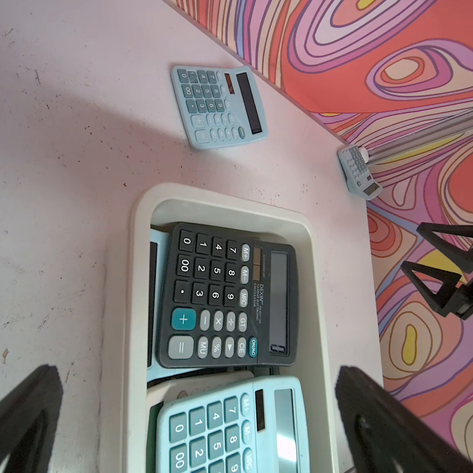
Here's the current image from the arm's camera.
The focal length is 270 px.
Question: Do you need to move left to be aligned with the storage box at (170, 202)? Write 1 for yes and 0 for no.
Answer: 1

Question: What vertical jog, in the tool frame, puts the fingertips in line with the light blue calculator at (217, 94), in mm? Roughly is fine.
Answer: 82 mm up

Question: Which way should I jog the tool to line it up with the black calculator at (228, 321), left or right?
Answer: Right

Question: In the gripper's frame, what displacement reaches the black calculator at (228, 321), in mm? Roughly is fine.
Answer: 15 mm right, then 94 mm down, then 125 mm forward

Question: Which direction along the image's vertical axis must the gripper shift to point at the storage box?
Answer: Up

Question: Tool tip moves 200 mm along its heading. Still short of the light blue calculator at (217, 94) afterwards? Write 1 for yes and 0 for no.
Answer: 1

